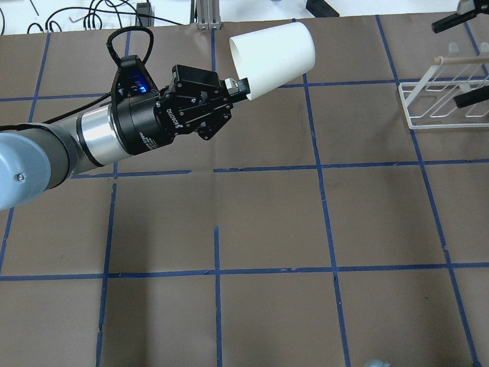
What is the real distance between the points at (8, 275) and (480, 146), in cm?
112.0
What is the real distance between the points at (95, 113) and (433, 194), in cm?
75.4
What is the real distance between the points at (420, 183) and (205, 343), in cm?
59.2
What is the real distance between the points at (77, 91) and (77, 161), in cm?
59.9
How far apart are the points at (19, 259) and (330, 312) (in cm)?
67.7
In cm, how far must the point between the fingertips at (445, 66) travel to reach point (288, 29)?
18.1
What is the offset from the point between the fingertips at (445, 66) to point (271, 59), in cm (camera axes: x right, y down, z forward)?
-19.7, -0.4, -0.9
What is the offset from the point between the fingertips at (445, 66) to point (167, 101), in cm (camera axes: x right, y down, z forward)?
-31.5, 3.2, 3.8
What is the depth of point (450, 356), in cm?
69.7
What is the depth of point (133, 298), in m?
0.773
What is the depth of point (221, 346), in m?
0.722
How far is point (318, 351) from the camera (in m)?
0.712
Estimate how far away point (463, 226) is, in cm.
79.7
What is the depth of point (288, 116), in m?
0.937
